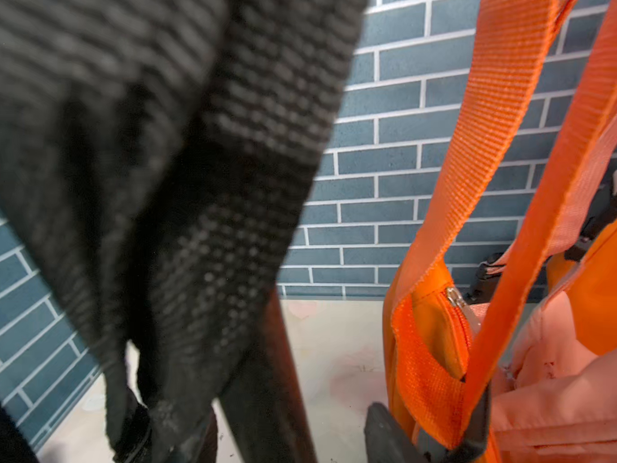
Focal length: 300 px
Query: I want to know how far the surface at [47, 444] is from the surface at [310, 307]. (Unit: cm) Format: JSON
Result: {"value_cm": 40.7}
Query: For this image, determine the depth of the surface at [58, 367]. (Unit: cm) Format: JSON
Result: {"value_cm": 51.2}
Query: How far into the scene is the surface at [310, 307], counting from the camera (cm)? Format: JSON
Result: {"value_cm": 54.6}
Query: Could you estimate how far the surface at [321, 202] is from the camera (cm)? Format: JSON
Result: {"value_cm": 54.3}
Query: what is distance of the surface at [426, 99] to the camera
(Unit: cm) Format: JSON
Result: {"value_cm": 44.5}
